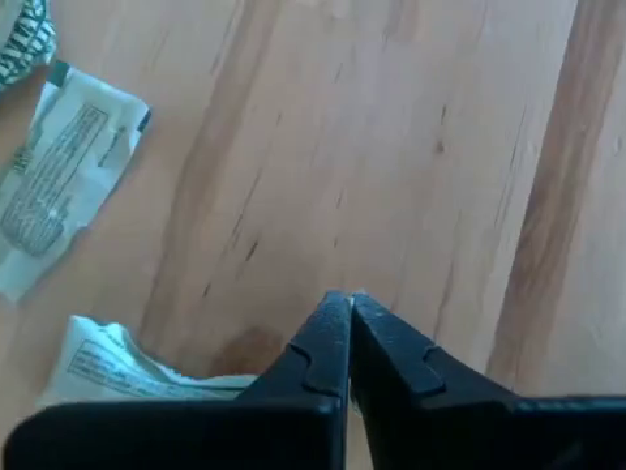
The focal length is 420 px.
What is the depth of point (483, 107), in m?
0.128
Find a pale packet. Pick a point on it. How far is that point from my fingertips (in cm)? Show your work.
Where the fingertips would meet: at (353, 308), depth ≈ 10.9 cm
Pale packet: at (17, 221), depth ≈ 10.8 cm
Forward = object depth - fingertip depth = 10.8 - 10.9 = -0.1 cm
Right of the fingertips ≈ -8.7 cm
Down from the fingertips ≈ -2.2 cm
Distance = √(forward² + right² + down²) = √((-0.1)² + (-8.7)² + (-2.2)²) = 9.0 cm
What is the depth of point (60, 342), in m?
0.109
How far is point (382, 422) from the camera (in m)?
0.075
